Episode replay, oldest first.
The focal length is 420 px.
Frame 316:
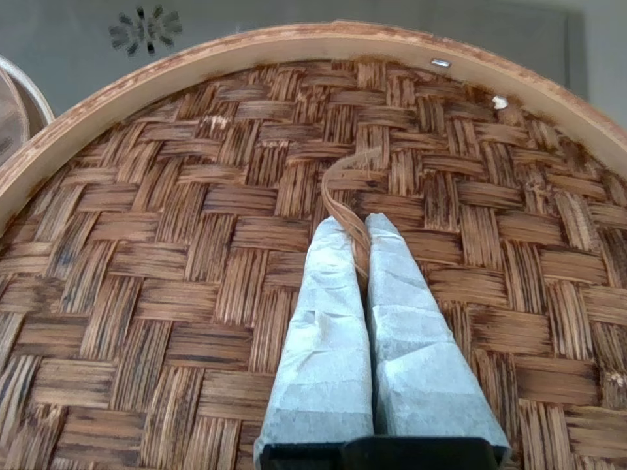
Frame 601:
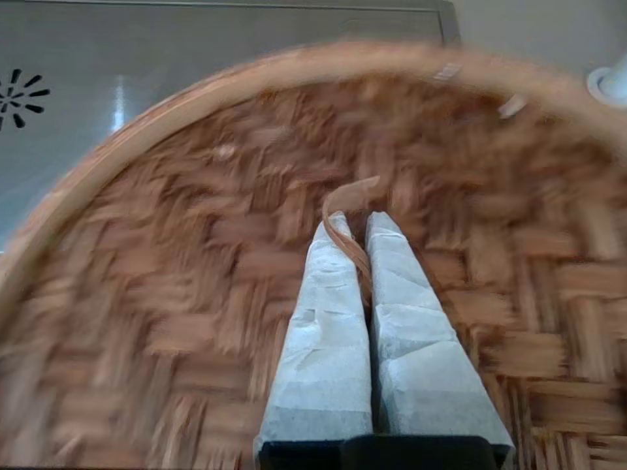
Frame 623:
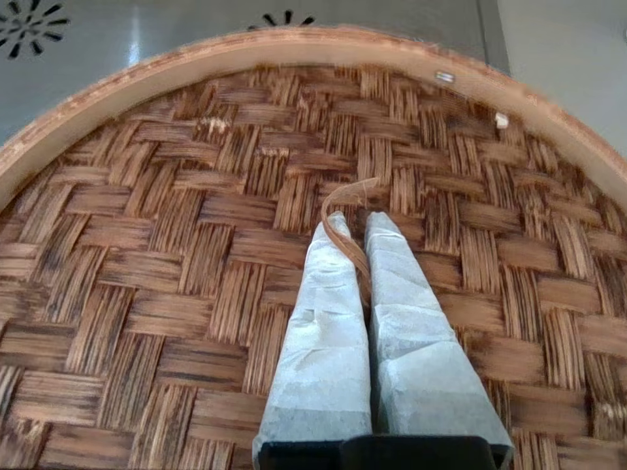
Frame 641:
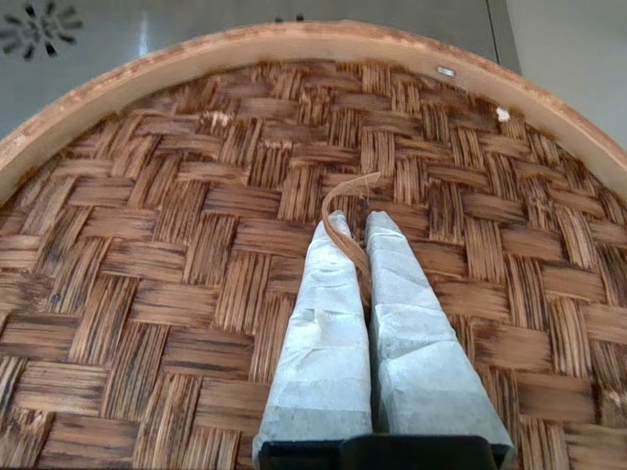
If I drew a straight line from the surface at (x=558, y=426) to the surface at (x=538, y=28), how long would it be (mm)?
approx. 453 millimeters
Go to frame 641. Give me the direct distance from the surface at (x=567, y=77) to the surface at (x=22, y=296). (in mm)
approx. 473 millimeters
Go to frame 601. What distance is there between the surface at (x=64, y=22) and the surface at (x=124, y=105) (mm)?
approx. 154 millimeters
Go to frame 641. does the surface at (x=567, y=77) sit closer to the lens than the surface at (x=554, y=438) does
no
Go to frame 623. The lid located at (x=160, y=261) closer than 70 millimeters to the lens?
no
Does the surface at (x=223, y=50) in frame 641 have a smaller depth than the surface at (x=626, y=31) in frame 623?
yes
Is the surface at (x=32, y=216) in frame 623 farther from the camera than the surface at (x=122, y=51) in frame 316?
no
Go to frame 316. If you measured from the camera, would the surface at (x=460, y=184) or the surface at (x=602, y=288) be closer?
the surface at (x=602, y=288)
